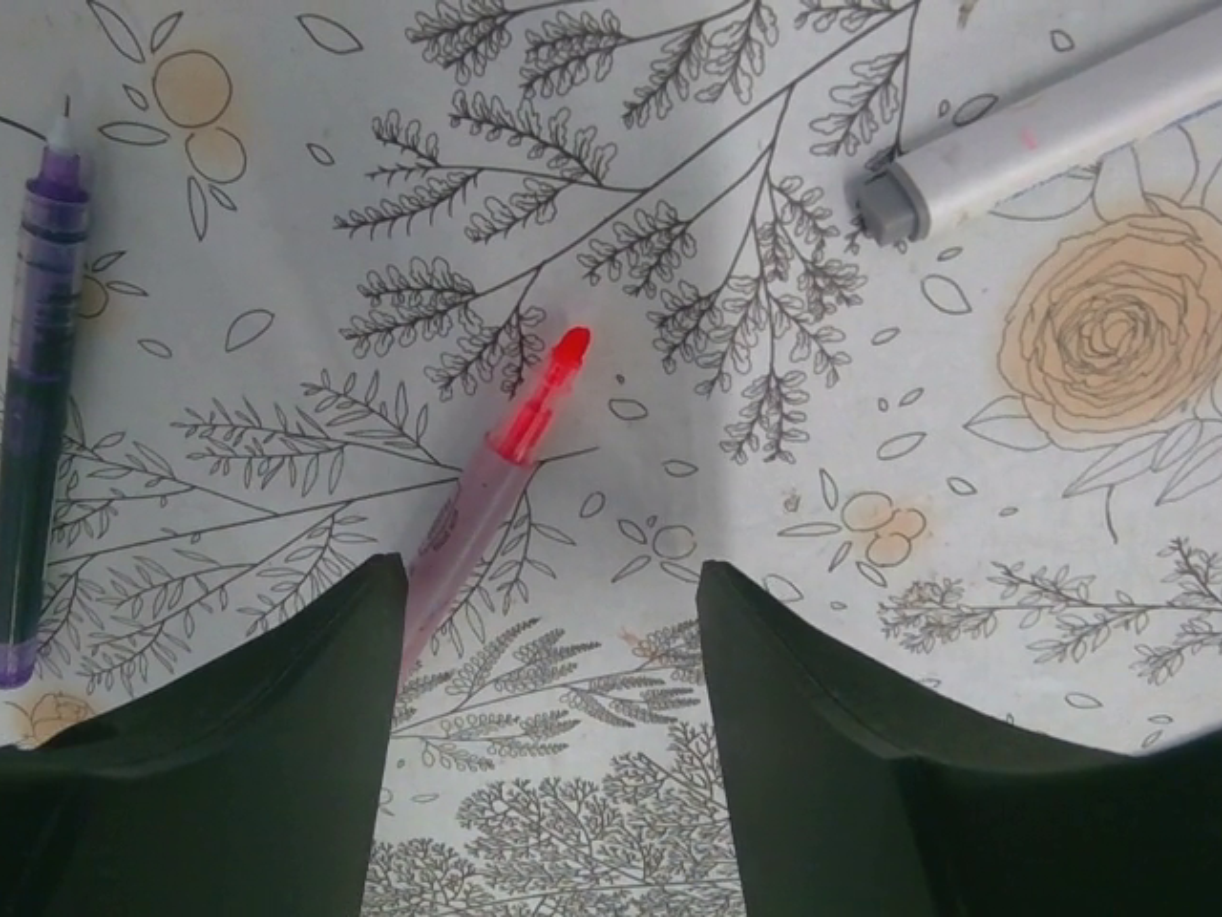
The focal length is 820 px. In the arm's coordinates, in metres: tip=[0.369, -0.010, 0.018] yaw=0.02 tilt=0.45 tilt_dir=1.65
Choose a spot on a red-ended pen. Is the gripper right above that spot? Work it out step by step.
Red-ended pen: at (476, 511)
Going straight down, the gripper lands at: (558, 537)
Error right in the picture ≈ -0.015 m
Error up in the picture ≈ 0.010 m
Picture right, in the arm's axes = (cos(yaw), sin(yaw)) = (cos(0.02), sin(0.02)) = (1.000, 0.020)
Picture up, in the arm's axes = (-sin(yaw), cos(yaw)) = (-0.020, 1.000)
Move = error right · picture right + error up · picture up = -0.015 · (1.000, 0.020) + 0.010 · (-0.020, 1.000) = (-0.015, 0.010) m
Goal = tip + move = (0.369, -0.010) + (-0.015, 0.010) = (0.354, 0.000) m
Distance to move = √((-0.015)² + 0.010²) = 0.018 m
Lined up (within 0.02 m)? 0.018 < 0.02, so yes
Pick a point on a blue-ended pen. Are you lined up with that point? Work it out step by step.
Blue-ended pen: at (54, 191)
Going straight down, the gripper lands at: (558, 537)
Error right in the picture ≈ -0.080 m
Error up in the picture ≈ 0.066 m
Picture right, in the arm's axes = (cos(yaw), sin(yaw)) = (cos(0.02), sin(0.02)) = (1.000, 0.020)
Picture up, in the arm's axes = (-sin(yaw), cos(yaw)) = (-0.020, 1.000)
Move = error right · picture right + error up · picture up = -0.080 · (1.000, 0.020) + 0.066 · (-0.020, 1.000) = (-0.081, 0.064) m
Goal = tip + move = (0.369, -0.010) + (-0.081, 0.064) = (0.288, 0.054) m
Distance to move = √((-0.081)² + 0.064²) = 0.103 m
Lined up (within 0.02 m)? 0.103 ≥ 0.02, so no
